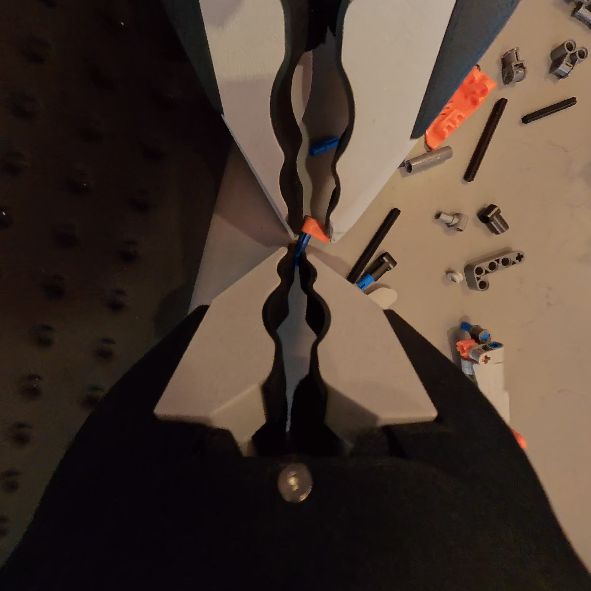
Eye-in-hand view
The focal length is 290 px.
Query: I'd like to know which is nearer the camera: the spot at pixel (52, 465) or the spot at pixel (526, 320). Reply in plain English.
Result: The nearer to the camera, of the spot at pixel (52, 465) and the spot at pixel (526, 320), is the spot at pixel (52, 465).
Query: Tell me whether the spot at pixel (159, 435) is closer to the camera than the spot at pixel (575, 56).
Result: Yes.
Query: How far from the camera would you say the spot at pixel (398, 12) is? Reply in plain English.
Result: From where the picture was taken, the spot at pixel (398, 12) is about 6.6 cm away.
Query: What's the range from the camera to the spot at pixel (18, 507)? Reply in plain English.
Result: The camera depth at the spot at pixel (18, 507) is 13.4 cm.
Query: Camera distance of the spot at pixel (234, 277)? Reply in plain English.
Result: The spot at pixel (234, 277) has a depth from the camera of 15.3 cm.
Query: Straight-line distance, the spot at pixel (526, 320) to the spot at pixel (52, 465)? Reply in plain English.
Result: Between the spot at pixel (526, 320) and the spot at pixel (52, 465), the distance is 25.2 cm.
